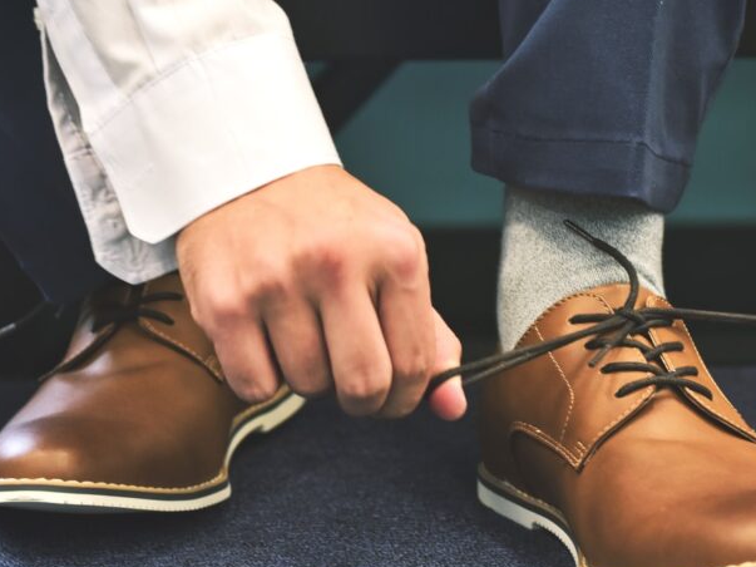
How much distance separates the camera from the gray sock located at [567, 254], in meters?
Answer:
0.896 m.
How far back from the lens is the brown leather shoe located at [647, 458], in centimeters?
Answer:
83.0 cm.
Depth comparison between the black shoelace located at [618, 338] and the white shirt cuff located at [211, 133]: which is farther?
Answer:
The black shoelace.
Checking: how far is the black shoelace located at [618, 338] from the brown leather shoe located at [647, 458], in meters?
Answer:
0.071 m.
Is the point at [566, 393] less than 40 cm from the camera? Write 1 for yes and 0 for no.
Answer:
0
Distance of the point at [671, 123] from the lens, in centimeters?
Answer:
84.5 cm.
